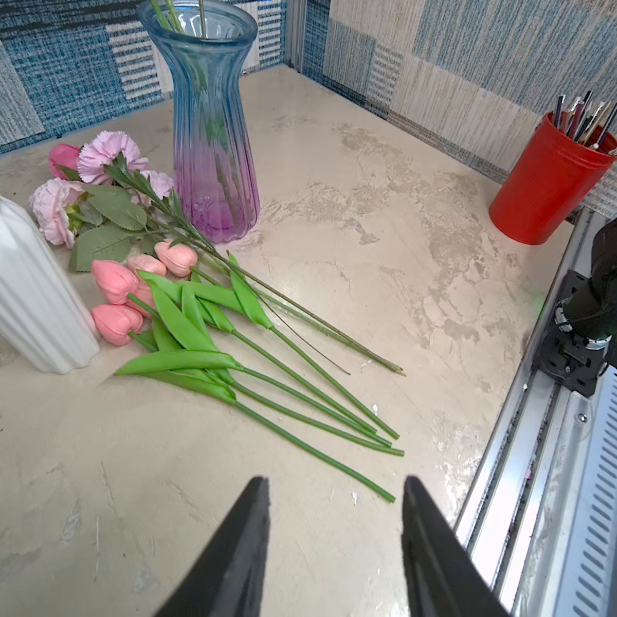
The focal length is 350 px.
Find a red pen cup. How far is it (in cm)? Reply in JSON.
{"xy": [558, 170], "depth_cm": 47.7}
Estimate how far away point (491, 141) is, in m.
0.700
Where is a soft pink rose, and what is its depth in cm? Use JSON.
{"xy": [112, 144], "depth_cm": 38.2}
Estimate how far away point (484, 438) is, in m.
0.358
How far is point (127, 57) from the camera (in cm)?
58.8
